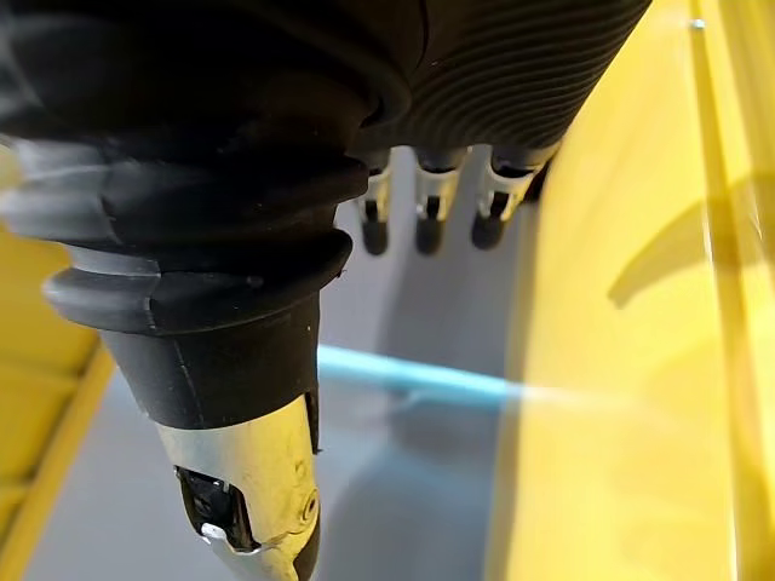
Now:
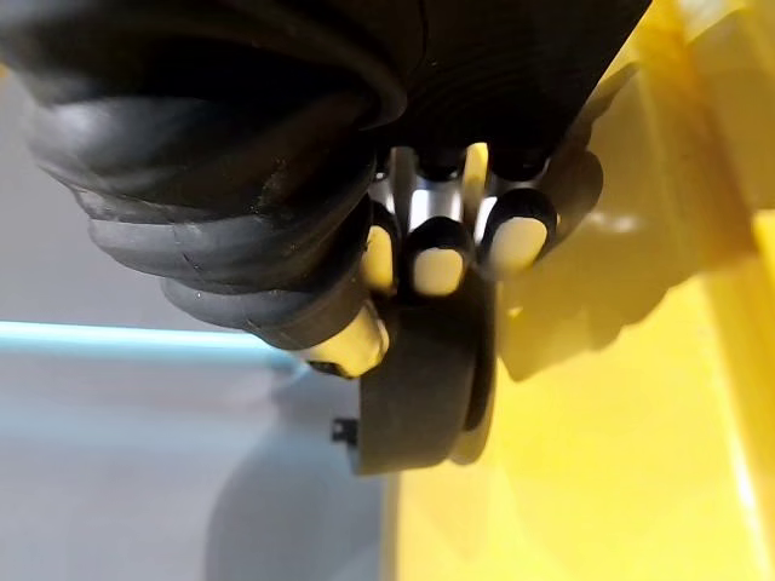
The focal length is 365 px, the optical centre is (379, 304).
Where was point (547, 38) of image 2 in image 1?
on the gripper
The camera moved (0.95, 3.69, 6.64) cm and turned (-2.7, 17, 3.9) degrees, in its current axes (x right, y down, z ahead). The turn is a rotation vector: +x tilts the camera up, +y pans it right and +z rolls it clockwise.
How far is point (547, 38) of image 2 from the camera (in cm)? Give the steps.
In image 1: it moves with the camera, so can't triangulate
Estimated depth ≈ 6.9 cm
